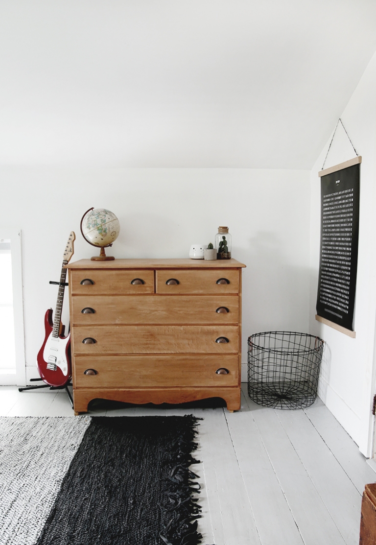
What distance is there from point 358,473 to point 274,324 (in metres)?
1.29

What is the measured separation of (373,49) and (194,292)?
5.41ft

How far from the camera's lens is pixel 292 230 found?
2.97 metres

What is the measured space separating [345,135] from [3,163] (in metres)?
2.35

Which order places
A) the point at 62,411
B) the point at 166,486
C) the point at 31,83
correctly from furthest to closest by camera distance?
the point at 62,411 > the point at 31,83 > the point at 166,486

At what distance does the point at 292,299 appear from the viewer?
3.02m

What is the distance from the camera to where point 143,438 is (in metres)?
2.20

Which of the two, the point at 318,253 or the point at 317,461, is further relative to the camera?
the point at 318,253

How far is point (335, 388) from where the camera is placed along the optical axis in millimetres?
2494

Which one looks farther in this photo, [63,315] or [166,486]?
[63,315]

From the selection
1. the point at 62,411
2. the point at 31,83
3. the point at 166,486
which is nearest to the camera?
the point at 166,486

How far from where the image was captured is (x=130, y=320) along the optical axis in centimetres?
247

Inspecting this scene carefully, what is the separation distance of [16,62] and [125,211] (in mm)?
1170

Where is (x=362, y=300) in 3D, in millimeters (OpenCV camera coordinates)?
(954, 155, 2113)

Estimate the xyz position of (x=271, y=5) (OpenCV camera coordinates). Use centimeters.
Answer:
(37, -119, 172)

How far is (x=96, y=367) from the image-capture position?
2.49 meters

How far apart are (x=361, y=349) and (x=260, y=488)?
92cm

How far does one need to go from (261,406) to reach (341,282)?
3.27 ft

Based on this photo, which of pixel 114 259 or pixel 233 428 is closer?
pixel 233 428

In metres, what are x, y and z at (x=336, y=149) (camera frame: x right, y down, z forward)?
(0.95, -0.79, 2.49)

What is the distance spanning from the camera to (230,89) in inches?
88.2

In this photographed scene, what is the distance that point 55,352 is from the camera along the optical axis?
2676mm

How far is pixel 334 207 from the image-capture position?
2473 millimetres
